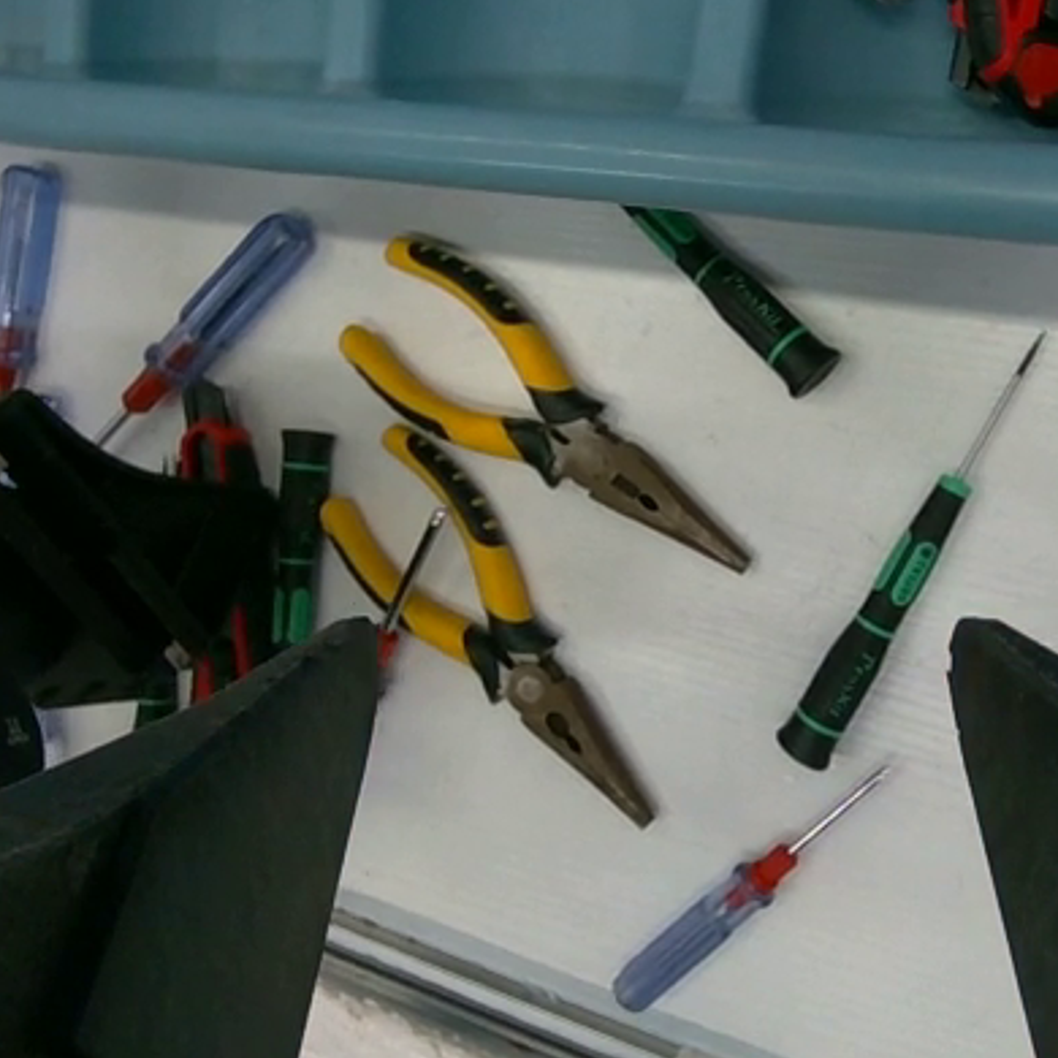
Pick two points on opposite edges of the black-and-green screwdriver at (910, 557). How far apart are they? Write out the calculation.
True size ~ 14.2 cm
Edges: (797, 758), (1034, 340)
Apparent size = sqrt((1034 - 797)**2 + (758 - 340)**2) = 481 px
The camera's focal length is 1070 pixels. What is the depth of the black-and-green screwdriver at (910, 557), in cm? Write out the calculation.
Depth = focal length * true size / apparent size = 1070 * 14.2 / 481 = 31.6 cm
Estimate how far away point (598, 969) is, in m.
0.373
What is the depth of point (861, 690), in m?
0.321
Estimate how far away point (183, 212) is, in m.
0.413
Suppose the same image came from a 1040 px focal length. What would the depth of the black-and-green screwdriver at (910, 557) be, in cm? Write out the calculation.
Depth = focal length * true size / apparent size = 1040 * 14.2 / 481 = 30.7 cm
